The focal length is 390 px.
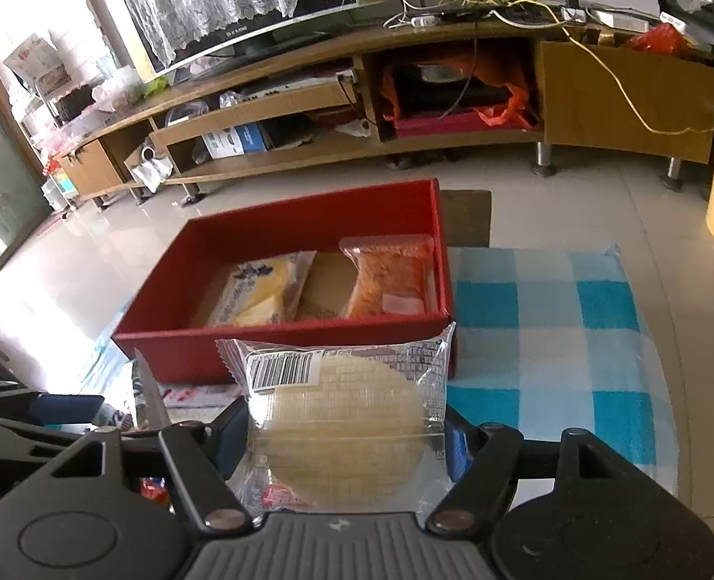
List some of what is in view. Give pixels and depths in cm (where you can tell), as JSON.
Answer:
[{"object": "clear-wrapped round cake", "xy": [341, 421]}, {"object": "checked tablecloth", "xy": [544, 328], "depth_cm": 28.5}]

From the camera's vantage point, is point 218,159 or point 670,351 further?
point 218,159

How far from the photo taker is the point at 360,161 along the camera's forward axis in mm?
1124

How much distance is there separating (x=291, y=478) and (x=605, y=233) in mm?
822

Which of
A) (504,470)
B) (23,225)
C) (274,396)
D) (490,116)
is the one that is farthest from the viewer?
(23,225)

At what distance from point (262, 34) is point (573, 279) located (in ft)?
3.817

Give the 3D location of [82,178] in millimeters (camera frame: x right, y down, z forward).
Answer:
(-1232, -533, 1394)

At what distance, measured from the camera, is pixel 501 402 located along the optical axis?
252 mm

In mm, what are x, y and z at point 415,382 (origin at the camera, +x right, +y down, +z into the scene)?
(18, 29, 119)

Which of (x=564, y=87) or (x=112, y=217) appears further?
(x=112, y=217)

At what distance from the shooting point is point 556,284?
0.313 meters

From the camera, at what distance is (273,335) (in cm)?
25.7

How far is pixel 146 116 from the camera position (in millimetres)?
1023

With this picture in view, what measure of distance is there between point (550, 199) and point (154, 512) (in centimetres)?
93.3

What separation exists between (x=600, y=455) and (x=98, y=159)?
173.9cm

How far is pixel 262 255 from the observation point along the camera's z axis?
1.431 ft

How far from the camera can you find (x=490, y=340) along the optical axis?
0.955 ft

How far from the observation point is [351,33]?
2.841ft
